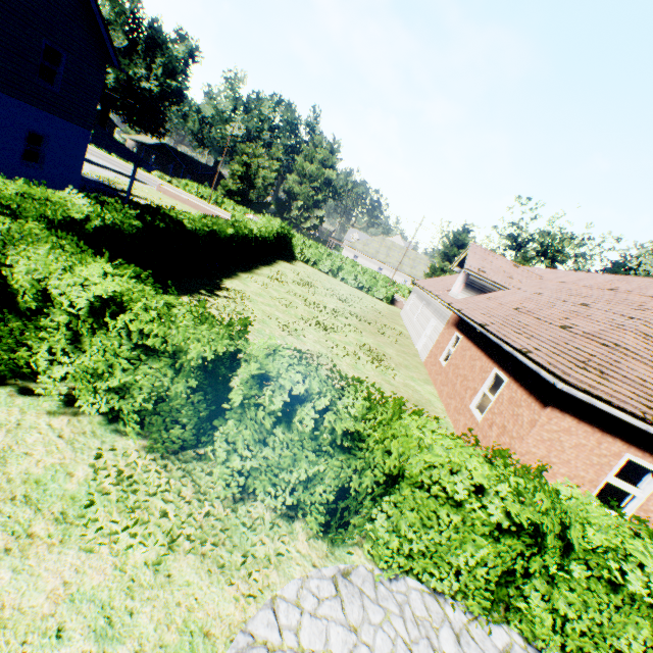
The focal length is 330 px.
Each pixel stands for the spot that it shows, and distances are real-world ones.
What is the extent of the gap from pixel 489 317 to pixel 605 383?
6.03m

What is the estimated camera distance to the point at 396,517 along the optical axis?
4688 millimetres

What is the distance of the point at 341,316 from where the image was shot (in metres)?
19.5

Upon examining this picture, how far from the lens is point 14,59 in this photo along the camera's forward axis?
12.6 meters

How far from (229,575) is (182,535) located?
76 cm

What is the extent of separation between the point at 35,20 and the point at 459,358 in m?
21.3

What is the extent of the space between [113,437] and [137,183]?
129 feet

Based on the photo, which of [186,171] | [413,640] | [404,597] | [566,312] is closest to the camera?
[413,640]

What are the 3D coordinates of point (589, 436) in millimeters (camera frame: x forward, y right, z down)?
(7602, 6117, 2554)

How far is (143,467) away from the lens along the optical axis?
469cm

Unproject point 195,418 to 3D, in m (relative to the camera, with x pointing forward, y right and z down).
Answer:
(4.86, -1.95, 1.38)

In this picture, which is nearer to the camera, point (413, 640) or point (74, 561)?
point (74, 561)

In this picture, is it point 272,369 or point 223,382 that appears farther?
point 223,382

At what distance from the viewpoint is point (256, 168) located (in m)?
65.4

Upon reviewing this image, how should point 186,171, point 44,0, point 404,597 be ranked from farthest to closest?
point 186,171 > point 44,0 > point 404,597

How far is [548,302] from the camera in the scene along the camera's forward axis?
13234mm

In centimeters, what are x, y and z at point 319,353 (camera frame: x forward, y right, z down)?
(1220, -25, 101)

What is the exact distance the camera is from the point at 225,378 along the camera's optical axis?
5.20 m

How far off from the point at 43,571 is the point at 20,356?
3.12 metres

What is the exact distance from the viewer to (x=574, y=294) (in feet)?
44.1

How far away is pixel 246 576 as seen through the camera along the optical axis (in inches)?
158

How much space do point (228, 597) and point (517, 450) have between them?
7.11 metres

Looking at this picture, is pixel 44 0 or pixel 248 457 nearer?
pixel 248 457
